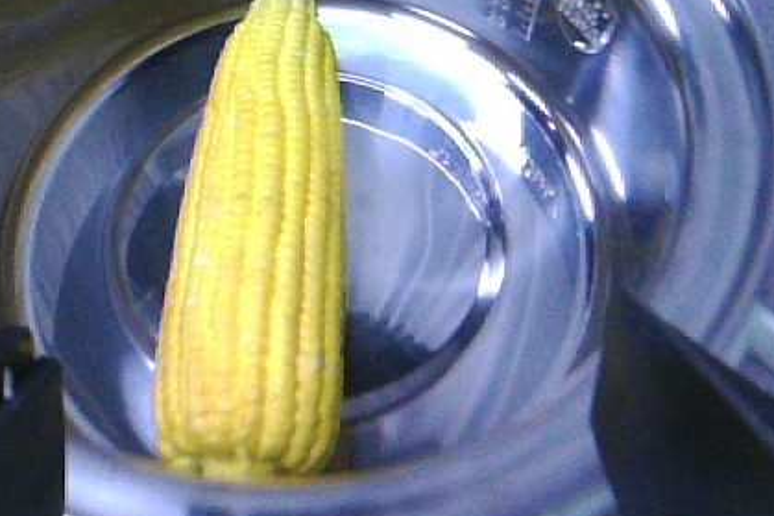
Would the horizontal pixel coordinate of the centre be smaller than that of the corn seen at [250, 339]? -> no
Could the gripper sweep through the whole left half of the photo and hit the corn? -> yes
